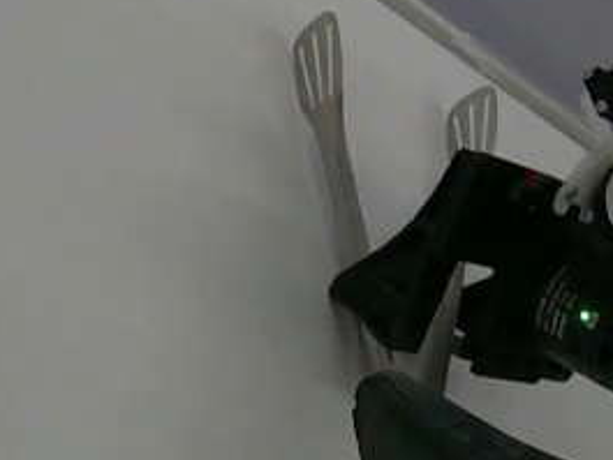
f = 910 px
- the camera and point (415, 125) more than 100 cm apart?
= no
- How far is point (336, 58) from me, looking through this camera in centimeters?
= 58.7
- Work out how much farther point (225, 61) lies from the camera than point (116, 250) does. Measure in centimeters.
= 9.5
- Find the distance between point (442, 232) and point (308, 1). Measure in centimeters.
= 23.1
